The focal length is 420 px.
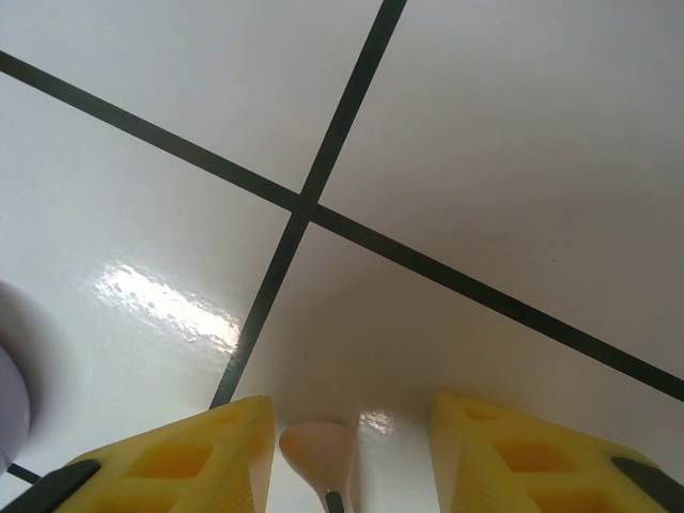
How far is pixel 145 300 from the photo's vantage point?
96 millimetres

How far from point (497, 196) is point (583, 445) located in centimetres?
4.5

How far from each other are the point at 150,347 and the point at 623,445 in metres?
0.11

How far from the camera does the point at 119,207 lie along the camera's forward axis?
9.1 cm

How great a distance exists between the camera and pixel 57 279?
9.8 centimetres

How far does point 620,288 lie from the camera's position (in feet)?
0.27

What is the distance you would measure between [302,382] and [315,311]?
0.69 inches

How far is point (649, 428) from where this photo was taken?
0.288ft

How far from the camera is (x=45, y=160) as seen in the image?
9.1 cm

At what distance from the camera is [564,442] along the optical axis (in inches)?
2.66

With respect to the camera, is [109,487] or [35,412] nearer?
[109,487]

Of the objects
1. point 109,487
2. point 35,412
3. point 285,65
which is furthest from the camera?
point 35,412

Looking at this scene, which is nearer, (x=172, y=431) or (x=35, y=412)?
(x=172, y=431)

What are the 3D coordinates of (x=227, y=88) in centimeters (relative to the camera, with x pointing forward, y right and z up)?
(8.2, -2.2, 3.4)

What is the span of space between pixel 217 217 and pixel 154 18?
40 mm

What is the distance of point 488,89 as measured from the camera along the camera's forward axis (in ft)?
0.25

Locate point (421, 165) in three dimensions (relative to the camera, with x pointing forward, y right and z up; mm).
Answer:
(81, 15, 18)

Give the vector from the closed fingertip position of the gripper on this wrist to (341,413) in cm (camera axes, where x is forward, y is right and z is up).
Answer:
(0.4, -0.2, 0.0)

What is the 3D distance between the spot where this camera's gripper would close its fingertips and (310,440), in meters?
0.01

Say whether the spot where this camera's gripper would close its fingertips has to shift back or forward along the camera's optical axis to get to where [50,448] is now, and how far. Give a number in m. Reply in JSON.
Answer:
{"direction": "forward", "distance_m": 0.017}

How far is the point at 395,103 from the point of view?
79 mm

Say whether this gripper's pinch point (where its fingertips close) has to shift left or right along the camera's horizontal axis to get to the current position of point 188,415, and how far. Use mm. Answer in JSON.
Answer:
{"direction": "left", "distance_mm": 39}

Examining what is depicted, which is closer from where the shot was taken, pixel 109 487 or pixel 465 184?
pixel 109 487

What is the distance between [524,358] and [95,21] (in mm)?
110

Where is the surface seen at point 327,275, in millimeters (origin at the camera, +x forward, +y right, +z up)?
(89, -3, -3)

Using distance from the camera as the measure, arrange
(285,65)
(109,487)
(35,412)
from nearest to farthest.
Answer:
1. (109,487)
2. (285,65)
3. (35,412)

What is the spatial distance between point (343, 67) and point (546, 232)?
50mm
